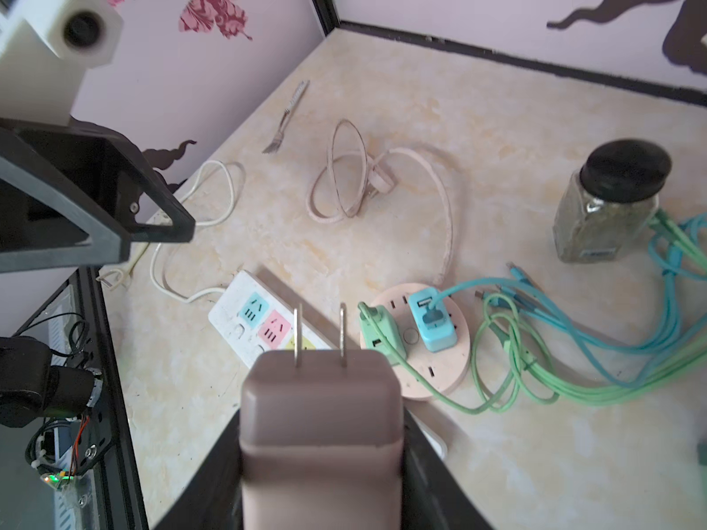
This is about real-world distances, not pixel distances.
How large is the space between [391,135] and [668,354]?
1.167 ft

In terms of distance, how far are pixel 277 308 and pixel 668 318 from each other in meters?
0.34

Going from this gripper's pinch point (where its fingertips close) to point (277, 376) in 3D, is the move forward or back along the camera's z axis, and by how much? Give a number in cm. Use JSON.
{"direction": "back", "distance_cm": 2.0}

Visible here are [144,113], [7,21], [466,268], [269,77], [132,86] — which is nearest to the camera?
[7,21]

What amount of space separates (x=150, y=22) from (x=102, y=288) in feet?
1.54

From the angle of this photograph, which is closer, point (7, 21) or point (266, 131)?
point (7, 21)

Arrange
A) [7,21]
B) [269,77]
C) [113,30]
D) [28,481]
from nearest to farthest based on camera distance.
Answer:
1. [7,21]
2. [113,30]
3. [28,481]
4. [269,77]

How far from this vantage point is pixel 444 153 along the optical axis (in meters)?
0.40

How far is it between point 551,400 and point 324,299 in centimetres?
23.1

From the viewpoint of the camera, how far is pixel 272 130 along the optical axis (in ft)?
1.81

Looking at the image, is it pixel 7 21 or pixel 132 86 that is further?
pixel 132 86

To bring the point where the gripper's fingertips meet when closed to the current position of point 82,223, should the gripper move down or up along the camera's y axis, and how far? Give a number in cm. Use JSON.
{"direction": "up", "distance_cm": 6.4}

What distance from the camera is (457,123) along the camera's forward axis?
414 mm

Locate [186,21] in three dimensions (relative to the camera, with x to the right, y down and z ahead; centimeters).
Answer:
(-31.0, -42.3, 50.1)

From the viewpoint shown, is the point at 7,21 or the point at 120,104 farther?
the point at 120,104

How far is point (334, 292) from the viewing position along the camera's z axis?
369 millimetres

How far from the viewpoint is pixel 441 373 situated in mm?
273

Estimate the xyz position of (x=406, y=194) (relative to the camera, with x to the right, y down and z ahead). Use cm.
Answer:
(6.6, -8.8, 39.4)

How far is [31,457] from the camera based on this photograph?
39.7cm

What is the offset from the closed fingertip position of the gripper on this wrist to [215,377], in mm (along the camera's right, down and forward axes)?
(-170, 91, 279)

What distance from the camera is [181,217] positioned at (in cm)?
18.0

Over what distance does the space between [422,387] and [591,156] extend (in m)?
0.21

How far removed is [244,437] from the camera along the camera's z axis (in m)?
0.07

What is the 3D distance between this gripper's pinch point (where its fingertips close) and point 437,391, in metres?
0.19

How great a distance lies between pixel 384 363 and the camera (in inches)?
3.36

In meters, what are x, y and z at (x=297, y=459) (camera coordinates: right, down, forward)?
(-0.014, 0.044, 0.073)

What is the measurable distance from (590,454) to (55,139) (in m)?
0.41
